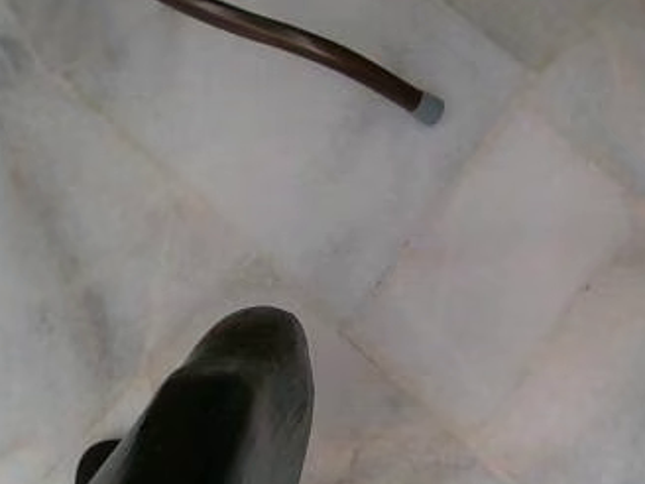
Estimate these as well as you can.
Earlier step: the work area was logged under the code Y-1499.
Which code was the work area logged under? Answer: Y-1499
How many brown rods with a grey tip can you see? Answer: There is one brown rod with a grey tip.
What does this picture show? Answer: A view down at a pale floor, with part of a dark gripper at the bottom and a thin brown piece with a grey end at the top.
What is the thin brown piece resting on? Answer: the pale tiled floor
Checking: how far is the marble floor at (x=529, y=103) from my camera right now? No need to be exact. Answer: 702 mm
